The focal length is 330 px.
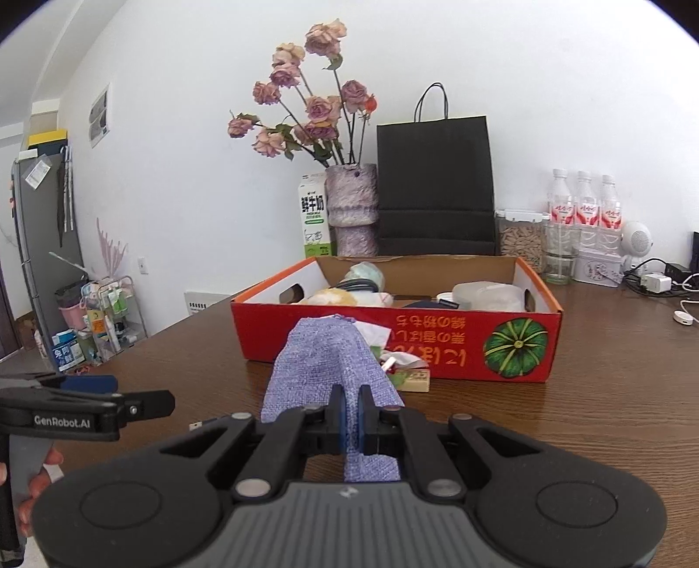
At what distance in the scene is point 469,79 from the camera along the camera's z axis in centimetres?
58.3

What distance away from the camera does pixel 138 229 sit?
1384mm

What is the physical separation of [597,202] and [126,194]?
1.969m

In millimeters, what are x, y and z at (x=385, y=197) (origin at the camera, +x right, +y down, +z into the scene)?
(79, -261, 683)

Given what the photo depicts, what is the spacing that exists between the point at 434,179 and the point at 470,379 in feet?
1.598

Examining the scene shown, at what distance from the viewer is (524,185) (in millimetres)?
627

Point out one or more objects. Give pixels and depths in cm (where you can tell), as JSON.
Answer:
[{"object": "purple cloth pouch", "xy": [326, 363]}, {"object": "black paper bag", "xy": [437, 184], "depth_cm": 62.3}, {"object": "red cardboard box", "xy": [437, 341], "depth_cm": 27.7}, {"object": "milk carton", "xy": [313, 221], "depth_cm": 80.4}]

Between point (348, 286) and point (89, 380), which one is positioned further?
point (348, 286)

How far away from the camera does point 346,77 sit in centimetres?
70.7

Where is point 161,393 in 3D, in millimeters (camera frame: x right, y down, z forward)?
(-128, 53, 189)

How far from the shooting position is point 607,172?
1.679 feet

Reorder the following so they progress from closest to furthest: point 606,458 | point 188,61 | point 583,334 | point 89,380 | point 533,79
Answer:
1. point 606,458
2. point 89,380
3. point 583,334
4. point 533,79
5. point 188,61

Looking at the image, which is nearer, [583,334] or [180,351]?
[583,334]

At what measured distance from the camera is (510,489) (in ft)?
0.168

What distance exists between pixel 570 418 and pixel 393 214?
1.883ft

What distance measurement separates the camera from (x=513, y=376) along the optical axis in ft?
0.877

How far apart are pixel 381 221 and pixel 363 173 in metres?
0.120

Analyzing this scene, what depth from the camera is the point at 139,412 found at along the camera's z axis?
0.165 m
